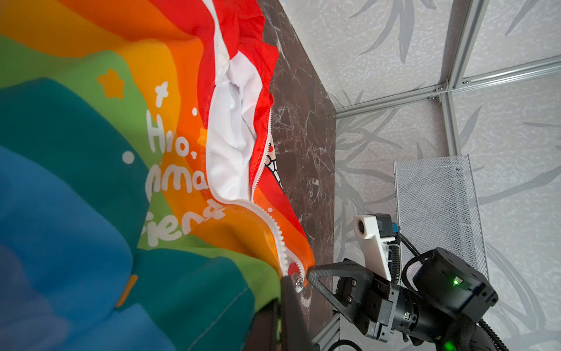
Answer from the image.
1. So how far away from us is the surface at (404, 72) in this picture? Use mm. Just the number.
654
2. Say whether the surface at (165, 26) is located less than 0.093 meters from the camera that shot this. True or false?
false
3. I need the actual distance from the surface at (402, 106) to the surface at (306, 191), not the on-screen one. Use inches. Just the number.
21
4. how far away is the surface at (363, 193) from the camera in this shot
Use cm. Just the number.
75
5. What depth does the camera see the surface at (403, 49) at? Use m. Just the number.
0.58
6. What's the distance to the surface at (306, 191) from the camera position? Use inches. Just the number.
20
